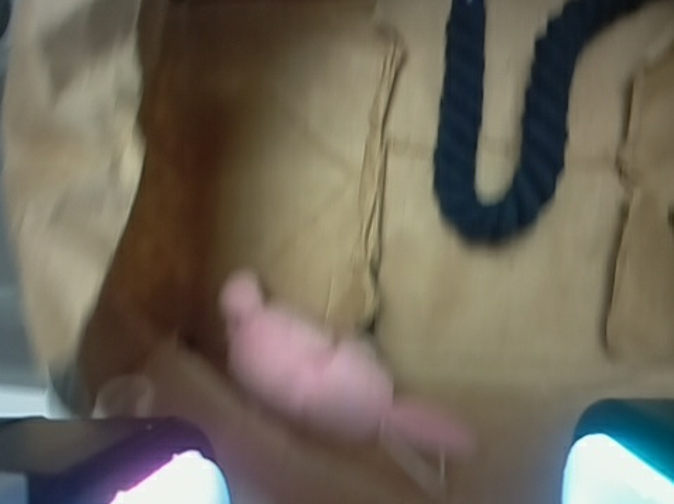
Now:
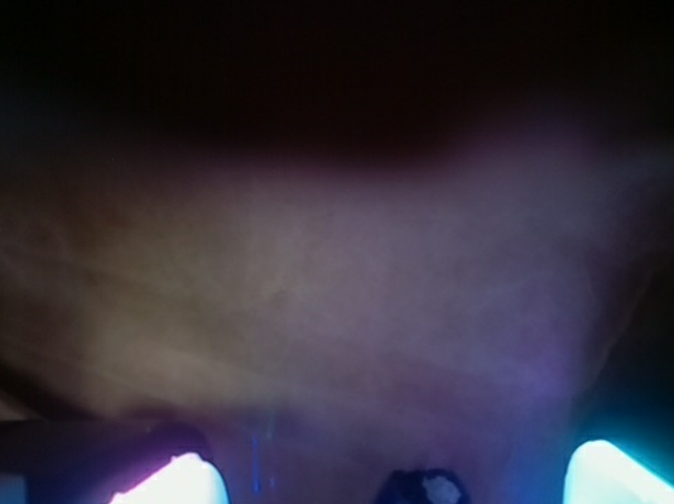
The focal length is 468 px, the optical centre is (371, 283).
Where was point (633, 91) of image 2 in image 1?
out of view
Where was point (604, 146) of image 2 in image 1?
out of view
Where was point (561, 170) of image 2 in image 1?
out of view
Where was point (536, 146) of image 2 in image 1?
out of view
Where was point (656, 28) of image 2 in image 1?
out of view
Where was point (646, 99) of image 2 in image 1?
out of view
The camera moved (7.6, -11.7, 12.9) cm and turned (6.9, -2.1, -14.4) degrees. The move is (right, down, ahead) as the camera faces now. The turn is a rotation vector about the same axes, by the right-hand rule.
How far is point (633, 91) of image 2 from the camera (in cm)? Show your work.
In image 1: out of view, so can't triangulate
Depth by eye ≈ 7.1 cm
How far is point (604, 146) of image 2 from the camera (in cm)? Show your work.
In image 1: out of view, so can't triangulate
Depth by eye ≈ 7.2 cm
